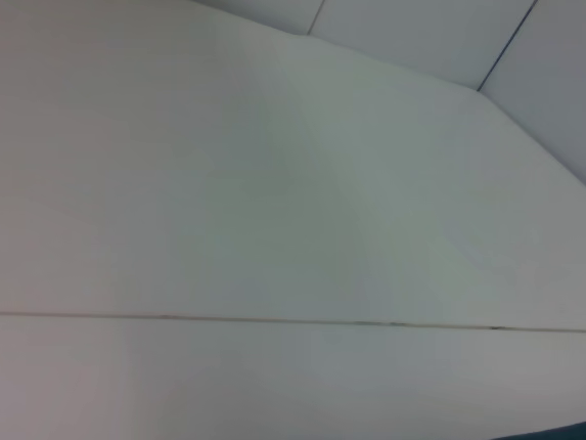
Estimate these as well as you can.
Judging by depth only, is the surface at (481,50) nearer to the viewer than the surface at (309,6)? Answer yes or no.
no
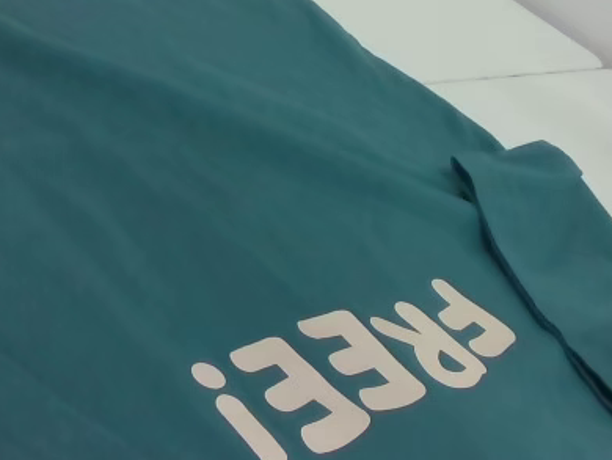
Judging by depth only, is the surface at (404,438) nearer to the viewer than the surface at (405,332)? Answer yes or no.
yes
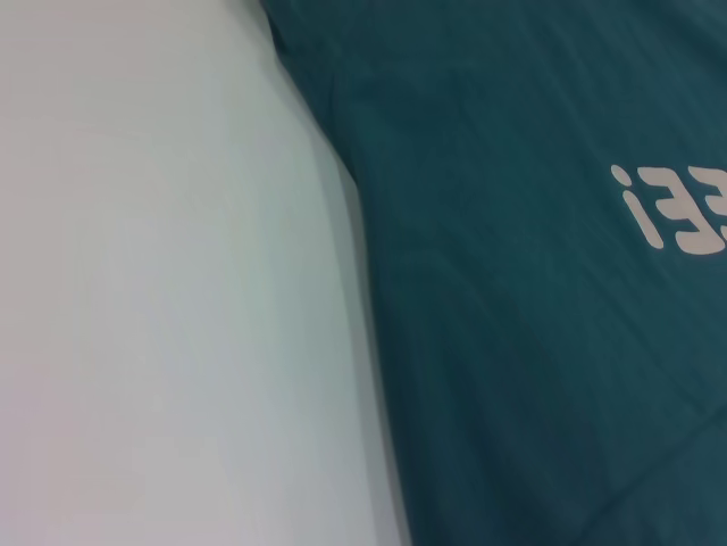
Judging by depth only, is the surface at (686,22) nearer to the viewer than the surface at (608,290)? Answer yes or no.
no
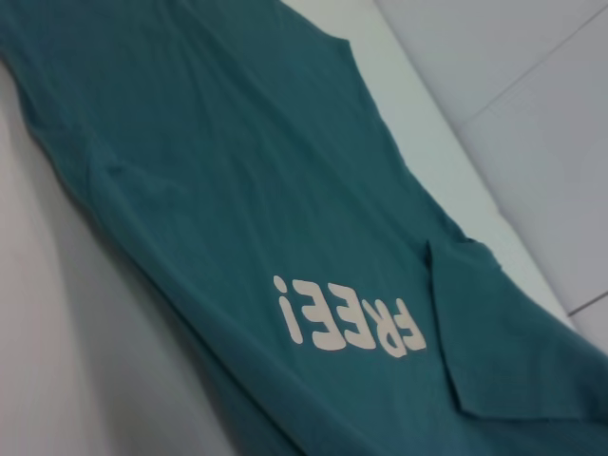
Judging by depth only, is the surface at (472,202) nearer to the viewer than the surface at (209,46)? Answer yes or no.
no
